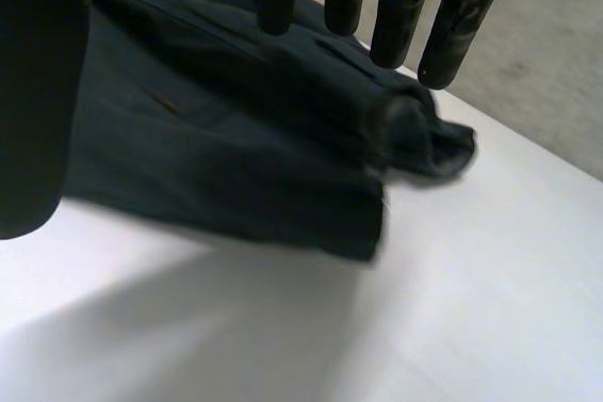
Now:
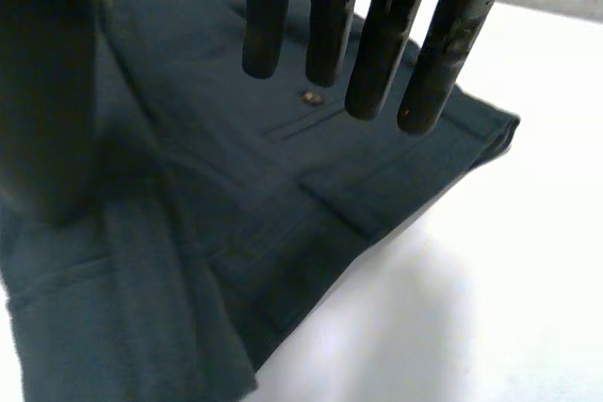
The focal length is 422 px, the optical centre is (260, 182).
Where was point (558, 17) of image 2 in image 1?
[462, 102]
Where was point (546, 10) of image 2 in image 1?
[454, 94]
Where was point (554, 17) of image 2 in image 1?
[458, 101]
